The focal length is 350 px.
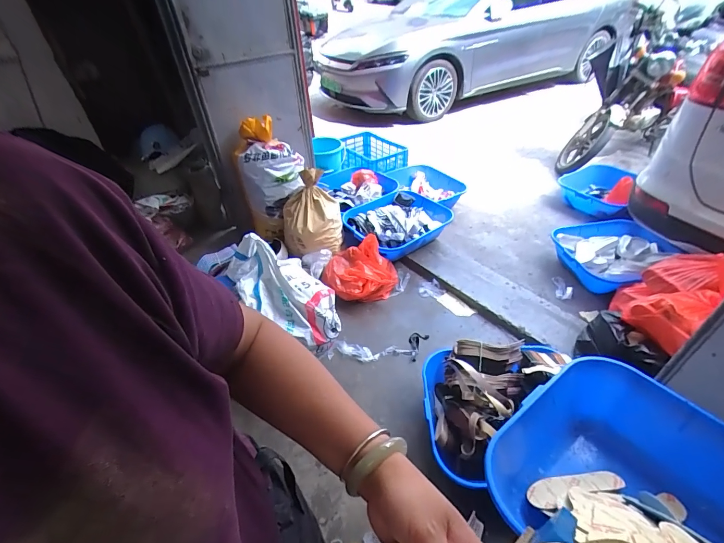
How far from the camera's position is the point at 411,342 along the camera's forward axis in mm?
1698

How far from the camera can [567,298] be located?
193.1 centimetres

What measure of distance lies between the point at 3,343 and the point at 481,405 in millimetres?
1224

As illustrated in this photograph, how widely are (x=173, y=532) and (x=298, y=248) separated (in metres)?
1.896

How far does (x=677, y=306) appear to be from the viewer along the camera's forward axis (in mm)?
1251

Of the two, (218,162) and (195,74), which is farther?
(218,162)

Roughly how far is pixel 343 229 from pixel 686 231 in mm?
1802

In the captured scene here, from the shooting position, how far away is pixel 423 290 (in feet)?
6.487

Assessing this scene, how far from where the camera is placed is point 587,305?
1859mm

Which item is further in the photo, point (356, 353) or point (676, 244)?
point (676, 244)

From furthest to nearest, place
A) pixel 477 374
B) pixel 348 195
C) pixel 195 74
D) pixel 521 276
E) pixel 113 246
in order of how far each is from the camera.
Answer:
1. pixel 348 195
2. pixel 521 276
3. pixel 195 74
4. pixel 477 374
5. pixel 113 246

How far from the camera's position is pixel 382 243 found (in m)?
2.077

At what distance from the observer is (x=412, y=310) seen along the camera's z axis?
6.311 feet

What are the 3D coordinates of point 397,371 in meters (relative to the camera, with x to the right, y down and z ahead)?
(0.163, 0.461, 1.608)

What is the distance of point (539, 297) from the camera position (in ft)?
6.179

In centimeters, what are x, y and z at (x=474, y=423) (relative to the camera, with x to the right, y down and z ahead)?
(36.1, 48.9, 112.4)

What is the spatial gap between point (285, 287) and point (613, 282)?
1.721 m

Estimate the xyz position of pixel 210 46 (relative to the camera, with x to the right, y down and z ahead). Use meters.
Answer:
(-0.800, -1.191, 1.857)

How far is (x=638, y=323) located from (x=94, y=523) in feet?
5.575

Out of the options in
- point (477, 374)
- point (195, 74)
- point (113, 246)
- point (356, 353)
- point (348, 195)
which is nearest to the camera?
point (113, 246)

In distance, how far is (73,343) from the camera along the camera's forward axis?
0.560ft

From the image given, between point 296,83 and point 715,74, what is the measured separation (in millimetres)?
1996

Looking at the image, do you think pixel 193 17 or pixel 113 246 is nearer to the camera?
pixel 113 246
